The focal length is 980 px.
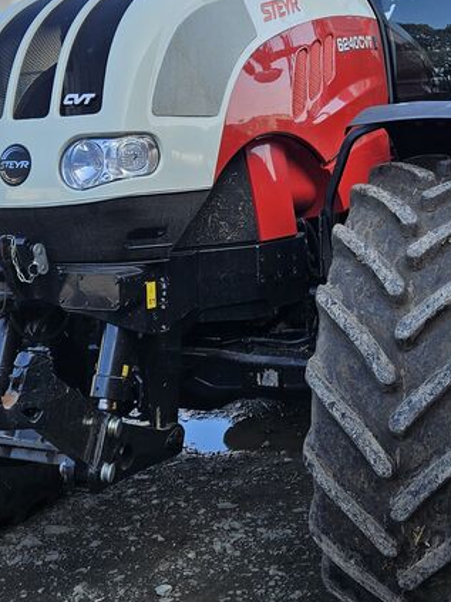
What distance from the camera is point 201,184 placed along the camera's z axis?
8.75ft

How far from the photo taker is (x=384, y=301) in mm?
2317

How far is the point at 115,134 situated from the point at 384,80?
1234mm

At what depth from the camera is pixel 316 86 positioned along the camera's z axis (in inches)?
118

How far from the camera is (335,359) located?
2330 millimetres

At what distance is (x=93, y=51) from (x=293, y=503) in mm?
1791

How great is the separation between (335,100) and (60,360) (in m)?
1.21

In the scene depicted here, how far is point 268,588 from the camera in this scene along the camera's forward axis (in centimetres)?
299

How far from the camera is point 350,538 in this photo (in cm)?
232

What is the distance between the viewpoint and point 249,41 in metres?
2.76

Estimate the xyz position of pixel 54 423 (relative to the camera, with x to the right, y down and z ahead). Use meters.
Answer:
(-0.42, 0.30, 2.57)

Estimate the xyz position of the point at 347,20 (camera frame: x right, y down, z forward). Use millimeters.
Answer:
(402, -925, 3149)

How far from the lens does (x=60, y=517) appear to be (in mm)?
3662

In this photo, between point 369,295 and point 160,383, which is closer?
point 369,295

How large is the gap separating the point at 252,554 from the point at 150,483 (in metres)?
0.79

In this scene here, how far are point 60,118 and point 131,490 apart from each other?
68.6 inches

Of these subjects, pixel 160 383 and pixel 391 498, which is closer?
pixel 391 498

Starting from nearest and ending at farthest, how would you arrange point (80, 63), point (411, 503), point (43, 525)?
point (411, 503) → point (80, 63) → point (43, 525)

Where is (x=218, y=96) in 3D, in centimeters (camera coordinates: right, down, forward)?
(-2, -57, 268)

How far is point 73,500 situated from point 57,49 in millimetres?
1816

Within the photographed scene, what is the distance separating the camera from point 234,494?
12.2 feet

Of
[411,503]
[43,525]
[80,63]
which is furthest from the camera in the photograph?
[43,525]
